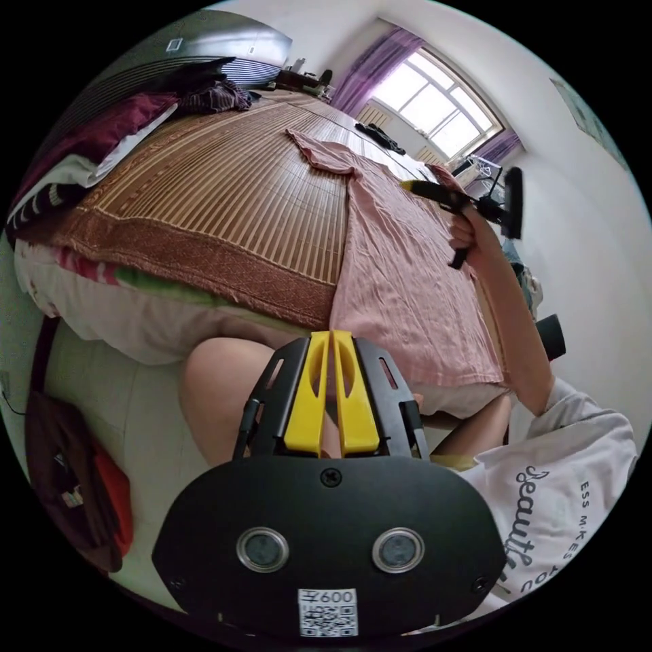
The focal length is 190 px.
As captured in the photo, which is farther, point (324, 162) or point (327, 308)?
point (324, 162)

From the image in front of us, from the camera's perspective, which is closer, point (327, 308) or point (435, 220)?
point (327, 308)

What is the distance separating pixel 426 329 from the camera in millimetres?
483

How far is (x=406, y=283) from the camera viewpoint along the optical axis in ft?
1.623

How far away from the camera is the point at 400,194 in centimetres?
76.5

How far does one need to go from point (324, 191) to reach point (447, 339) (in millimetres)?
588

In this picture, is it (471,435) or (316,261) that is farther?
(471,435)

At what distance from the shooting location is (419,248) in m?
0.616

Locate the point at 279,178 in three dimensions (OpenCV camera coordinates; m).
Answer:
(-0.133, -0.409, 0.399)

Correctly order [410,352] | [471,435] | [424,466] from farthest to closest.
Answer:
1. [471,435]
2. [410,352]
3. [424,466]

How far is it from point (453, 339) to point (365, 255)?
0.402 metres

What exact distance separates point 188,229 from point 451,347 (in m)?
0.730

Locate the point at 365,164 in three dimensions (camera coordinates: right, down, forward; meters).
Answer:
(0.172, -0.807, 0.697)

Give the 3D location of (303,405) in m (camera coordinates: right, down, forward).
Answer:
(-0.011, 0.030, 0.076)

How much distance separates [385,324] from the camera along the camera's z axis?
39.5 cm

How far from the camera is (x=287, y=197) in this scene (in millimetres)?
390

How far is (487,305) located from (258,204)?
1.329 metres

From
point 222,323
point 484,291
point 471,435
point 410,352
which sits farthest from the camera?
point 484,291

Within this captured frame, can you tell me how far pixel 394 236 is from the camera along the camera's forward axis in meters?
0.545

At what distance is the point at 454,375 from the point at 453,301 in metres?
0.295

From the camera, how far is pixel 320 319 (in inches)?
12.86

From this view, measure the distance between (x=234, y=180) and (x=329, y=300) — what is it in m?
0.363

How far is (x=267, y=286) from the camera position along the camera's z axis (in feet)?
0.969
